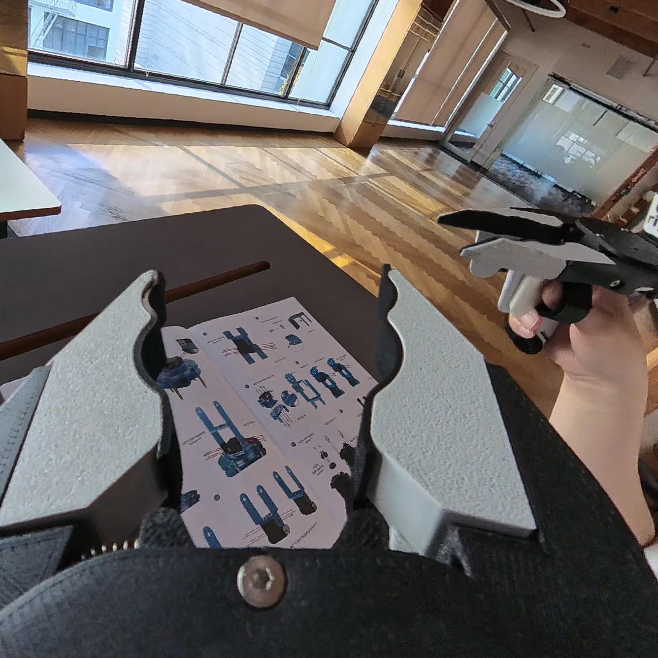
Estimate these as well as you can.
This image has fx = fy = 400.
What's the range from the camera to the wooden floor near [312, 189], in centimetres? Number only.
421.3
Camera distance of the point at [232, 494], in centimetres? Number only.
36.2
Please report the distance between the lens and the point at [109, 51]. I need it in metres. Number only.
3.030
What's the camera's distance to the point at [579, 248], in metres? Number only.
0.304
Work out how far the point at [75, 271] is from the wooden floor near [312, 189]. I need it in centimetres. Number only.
402.5
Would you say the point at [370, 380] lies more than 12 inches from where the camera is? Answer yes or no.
Yes.
